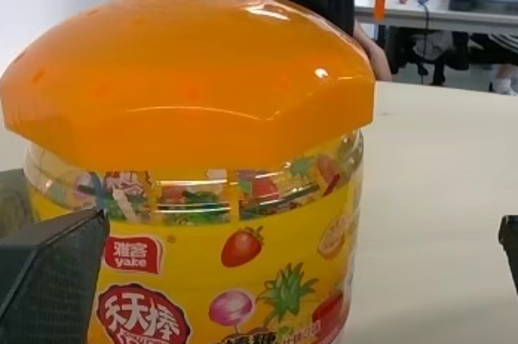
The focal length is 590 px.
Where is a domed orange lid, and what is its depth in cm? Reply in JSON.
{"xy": [181, 76], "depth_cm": 16.7}
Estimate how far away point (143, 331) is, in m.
0.201
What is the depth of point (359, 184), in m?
0.218
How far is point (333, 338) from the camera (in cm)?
24.1
